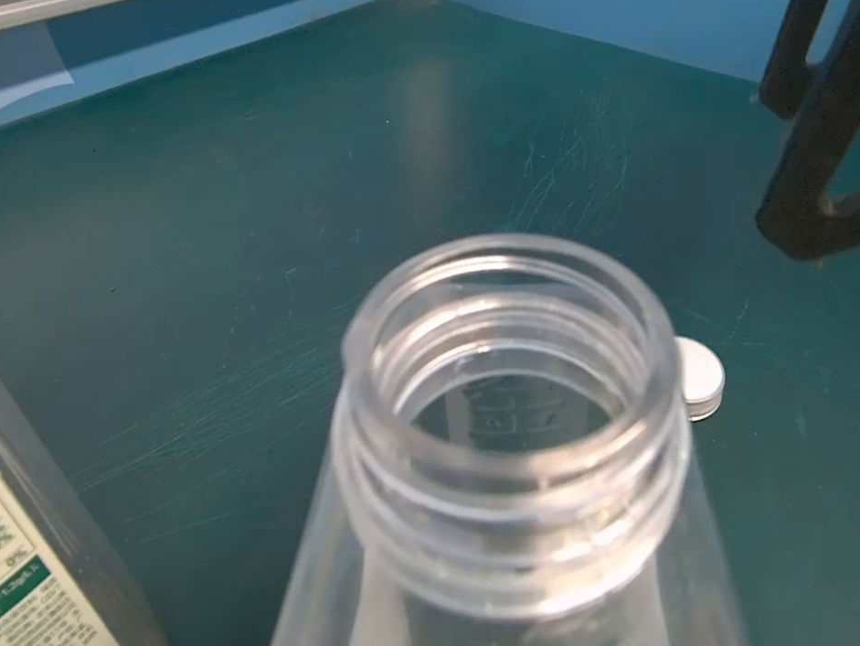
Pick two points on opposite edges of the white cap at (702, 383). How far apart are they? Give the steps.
Real size: about 3.3 cm
Edge pixels: (698, 342), (706, 416)
Size in the image = sqrt((706 - 698)^2 + (416 - 342)^2) = 74 px
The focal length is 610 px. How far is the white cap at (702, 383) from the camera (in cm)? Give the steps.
Distance from the camera = focal length * real size / size in the image = 610 * 3.3 / 74 = 27.2 cm
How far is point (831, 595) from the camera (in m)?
0.212
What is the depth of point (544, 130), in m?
0.455
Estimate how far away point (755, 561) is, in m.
0.219
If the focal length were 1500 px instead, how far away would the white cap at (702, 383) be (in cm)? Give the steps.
Distance from the camera = focal length * real size / size in the image = 1500 * 3.3 / 74 = 66.9 cm
